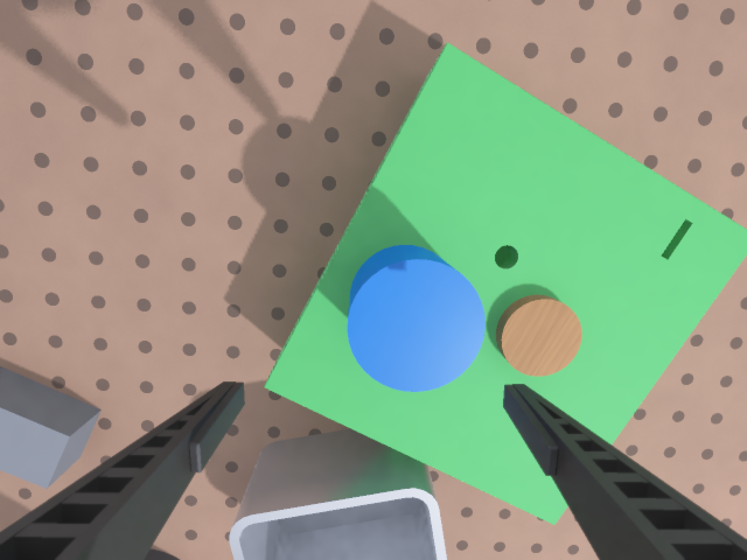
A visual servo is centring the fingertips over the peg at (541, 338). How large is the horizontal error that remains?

3.4 in

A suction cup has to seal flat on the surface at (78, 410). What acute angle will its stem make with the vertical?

90 deg

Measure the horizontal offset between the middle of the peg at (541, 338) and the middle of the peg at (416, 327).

2.7 in

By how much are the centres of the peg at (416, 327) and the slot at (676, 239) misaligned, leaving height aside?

5.4 in

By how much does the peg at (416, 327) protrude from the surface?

1.8 in

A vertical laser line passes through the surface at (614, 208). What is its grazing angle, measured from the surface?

90 deg

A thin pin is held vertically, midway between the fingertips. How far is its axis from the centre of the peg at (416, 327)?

0.7 in

